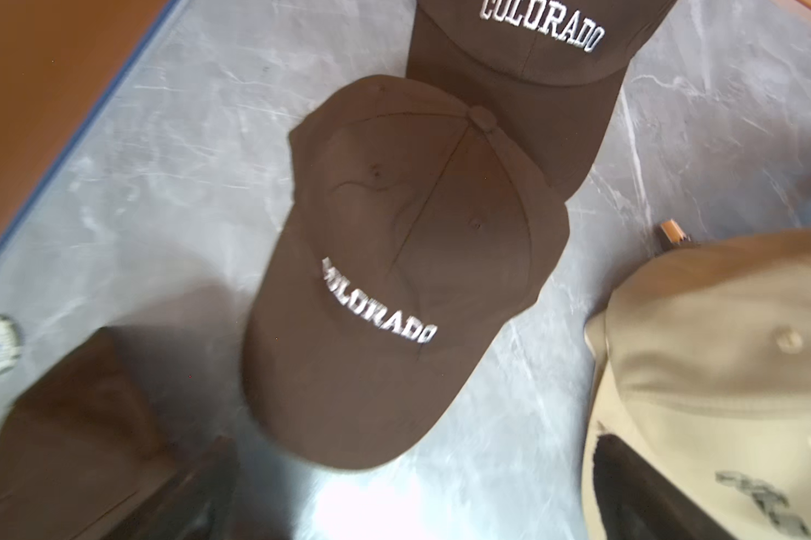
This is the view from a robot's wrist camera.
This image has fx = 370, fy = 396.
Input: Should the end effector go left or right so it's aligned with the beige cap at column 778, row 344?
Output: right
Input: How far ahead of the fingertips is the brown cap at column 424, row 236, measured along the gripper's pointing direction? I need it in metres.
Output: 0.096 m
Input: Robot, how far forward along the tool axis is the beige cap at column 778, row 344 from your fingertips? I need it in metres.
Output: 0.074 m
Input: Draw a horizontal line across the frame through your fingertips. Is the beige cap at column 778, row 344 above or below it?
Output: above
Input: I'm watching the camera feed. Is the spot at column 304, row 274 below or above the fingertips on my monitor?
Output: above
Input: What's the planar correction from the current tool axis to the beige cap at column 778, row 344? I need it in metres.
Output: right 0.171 m; down 0.030 m
